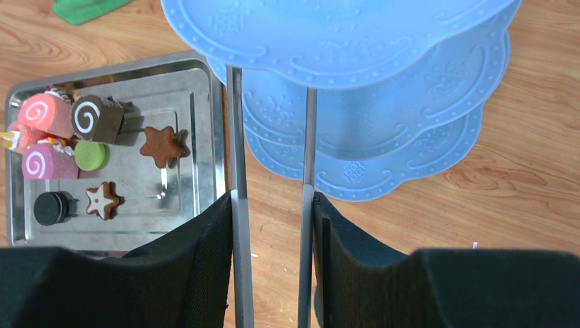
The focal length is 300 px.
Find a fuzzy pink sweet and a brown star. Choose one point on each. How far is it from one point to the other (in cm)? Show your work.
Fuzzy pink sweet: pixel (49, 164), depth: about 36.6 cm
Brown star: pixel (160, 147), depth: about 34.3 cm
Difference in the image plane: about 15.1 cm
Depth difference = 36.6 - 34.3 = 2.3 cm
Total distance = sqrt(difference in the image plane^2 + depth difference^2) = sqrt(15.1^2 + 2.3^2) = 15.3 cm
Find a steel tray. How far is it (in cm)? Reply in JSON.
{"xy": [169, 85], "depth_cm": 36.3}
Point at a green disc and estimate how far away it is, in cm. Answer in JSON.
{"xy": [91, 152], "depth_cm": 38.2}
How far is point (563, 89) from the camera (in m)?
0.257
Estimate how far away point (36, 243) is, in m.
0.417
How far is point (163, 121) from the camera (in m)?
0.365
